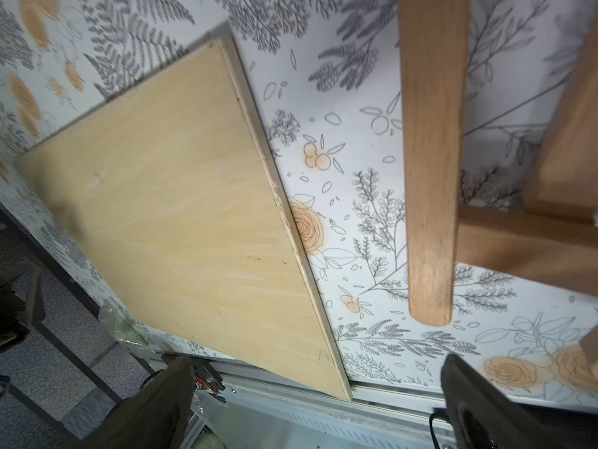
| closest between the spot at (52, 430) and the spot at (114, 288) | the spot at (114, 288) |
| direct distance the spot at (72, 357)–the spot at (589, 117) | 90.4 centimetres |
| point-to-point distance the spot at (52, 430)–the spot at (114, 288) | 38.5 centimetres |
| the spot at (147, 70) or the spot at (72, 357) in front | the spot at (147, 70) |
| the spot at (139, 354)/the spot at (300, 194) farther from lens | the spot at (139, 354) |
| depth to the spot at (589, 117) | 6.8 centimetres |
| the spot at (139, 354) ↔ the spot at (300, 194) distance | 76.0 centimetres |
